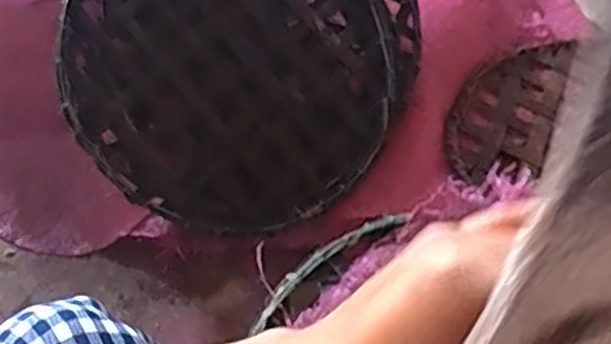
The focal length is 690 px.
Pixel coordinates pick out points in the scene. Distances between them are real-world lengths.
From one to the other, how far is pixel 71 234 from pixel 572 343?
604mm

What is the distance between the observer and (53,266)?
69.3 centimetres

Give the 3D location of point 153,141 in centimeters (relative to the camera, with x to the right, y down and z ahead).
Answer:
(-15.7, -3.1, 69.2)

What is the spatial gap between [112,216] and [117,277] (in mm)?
64

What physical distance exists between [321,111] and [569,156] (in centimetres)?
55.6

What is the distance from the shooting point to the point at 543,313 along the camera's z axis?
0.197 m

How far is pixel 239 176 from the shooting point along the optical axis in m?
0.712

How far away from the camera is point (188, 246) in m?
0.695

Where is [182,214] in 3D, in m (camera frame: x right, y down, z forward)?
(-0.126, 0.043, 0.692)

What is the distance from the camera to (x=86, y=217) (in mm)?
713

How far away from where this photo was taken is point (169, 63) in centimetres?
70.0

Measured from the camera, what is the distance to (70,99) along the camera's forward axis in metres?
0.657

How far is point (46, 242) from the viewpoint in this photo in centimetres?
70.3

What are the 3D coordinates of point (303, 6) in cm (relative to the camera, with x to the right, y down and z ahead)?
(-0.8, -17.7, 75.7)

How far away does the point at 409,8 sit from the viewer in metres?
0.829

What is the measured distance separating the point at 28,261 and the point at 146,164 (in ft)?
0.543

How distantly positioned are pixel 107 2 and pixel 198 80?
0.412 ft
